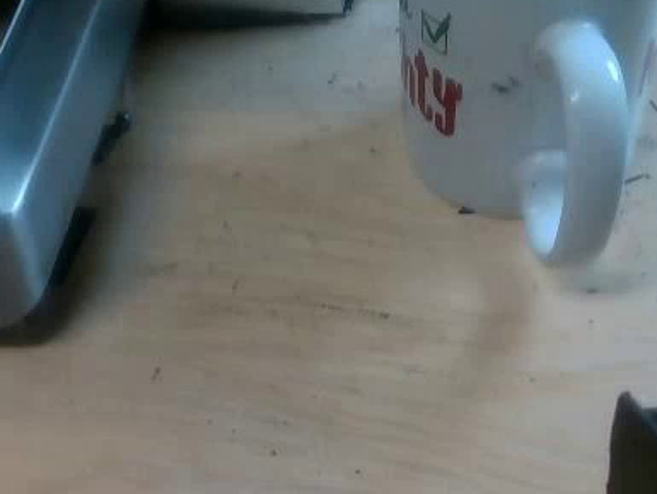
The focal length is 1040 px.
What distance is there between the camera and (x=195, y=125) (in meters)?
0.41

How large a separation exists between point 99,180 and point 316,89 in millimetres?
92

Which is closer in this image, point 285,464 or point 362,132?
point 285,464

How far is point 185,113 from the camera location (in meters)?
0.41

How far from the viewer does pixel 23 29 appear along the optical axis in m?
0.36

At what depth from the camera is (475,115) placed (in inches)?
12.92

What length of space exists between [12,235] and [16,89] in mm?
57

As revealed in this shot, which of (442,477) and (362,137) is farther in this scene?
(362,137)

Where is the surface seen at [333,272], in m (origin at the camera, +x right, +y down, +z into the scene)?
(0.002, 0.009, 0.353)

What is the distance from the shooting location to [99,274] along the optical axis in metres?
0.36

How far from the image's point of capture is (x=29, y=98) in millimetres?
340

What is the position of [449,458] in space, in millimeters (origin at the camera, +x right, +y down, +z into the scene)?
(35, 62, 304)

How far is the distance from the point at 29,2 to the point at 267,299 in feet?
0.44

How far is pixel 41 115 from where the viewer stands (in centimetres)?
33.6

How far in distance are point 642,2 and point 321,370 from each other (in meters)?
0.14

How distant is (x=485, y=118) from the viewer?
327mm

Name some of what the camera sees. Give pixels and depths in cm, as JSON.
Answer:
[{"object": "pale wooden desk", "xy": [279, 361], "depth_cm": 33.1}, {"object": "brushed-steel machine", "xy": [21, 154], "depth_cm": 32.5}, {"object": "glossy white mug", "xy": [517, 53], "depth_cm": 30.3}]
